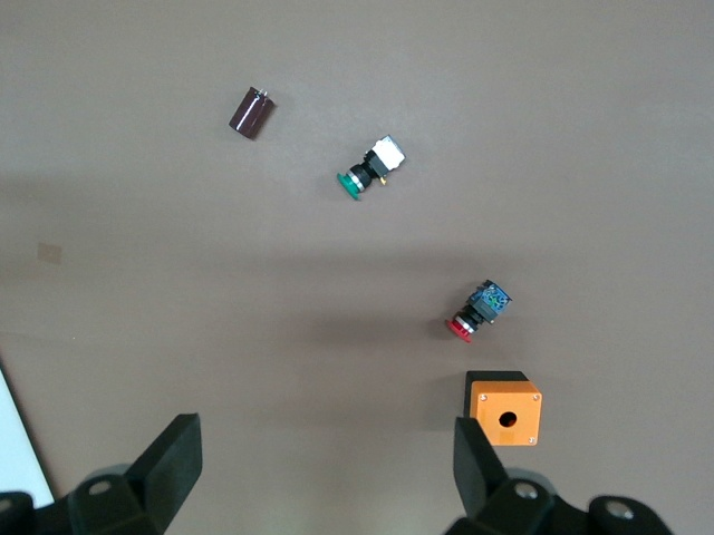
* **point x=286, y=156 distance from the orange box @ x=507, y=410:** 41.0 centimetres
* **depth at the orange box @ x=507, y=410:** 52.8 centimetres
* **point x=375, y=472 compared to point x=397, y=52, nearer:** point x=397, y=52
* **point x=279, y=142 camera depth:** 51.5 centimetres
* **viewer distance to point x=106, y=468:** 60.7 centimetres
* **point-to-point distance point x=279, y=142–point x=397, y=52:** 17.1 centimetres
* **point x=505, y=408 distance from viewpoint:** 52.8 centimetres
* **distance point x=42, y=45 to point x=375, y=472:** 67.9 centimetres
